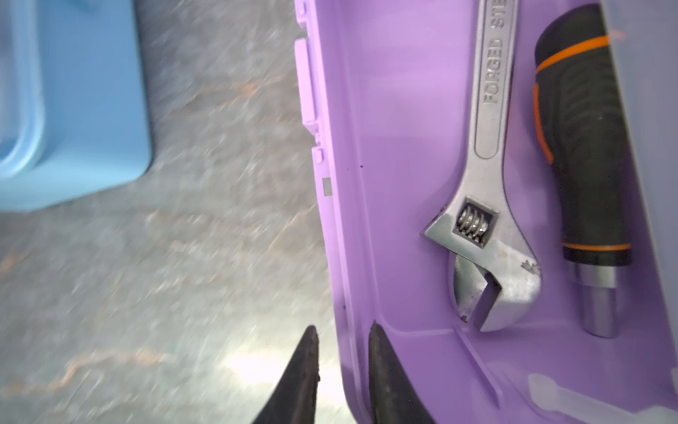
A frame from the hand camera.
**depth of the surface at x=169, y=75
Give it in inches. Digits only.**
7.6

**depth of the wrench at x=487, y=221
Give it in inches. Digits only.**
5.1

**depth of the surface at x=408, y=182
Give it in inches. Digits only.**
5.8

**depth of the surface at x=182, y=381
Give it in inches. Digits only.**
7.0

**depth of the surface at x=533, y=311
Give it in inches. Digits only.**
5.4

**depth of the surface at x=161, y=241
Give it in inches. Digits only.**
7.3

